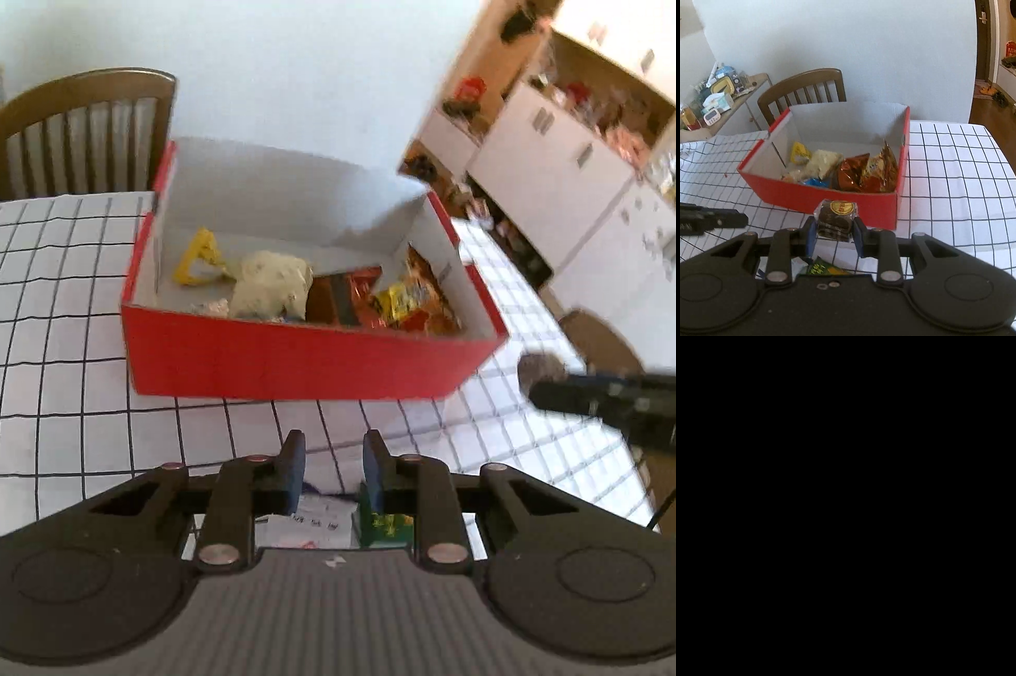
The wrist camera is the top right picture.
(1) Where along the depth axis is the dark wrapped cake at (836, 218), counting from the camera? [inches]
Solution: 5.3 in
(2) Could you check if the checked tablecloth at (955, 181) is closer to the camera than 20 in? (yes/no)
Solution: yes
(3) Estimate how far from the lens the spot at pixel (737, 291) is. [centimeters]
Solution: 4.1 cm
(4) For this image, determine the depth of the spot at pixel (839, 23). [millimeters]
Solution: 799 mm
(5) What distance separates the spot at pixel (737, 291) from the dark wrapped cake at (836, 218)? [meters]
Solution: 0.097 m
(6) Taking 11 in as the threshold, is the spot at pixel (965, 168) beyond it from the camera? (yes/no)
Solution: yes
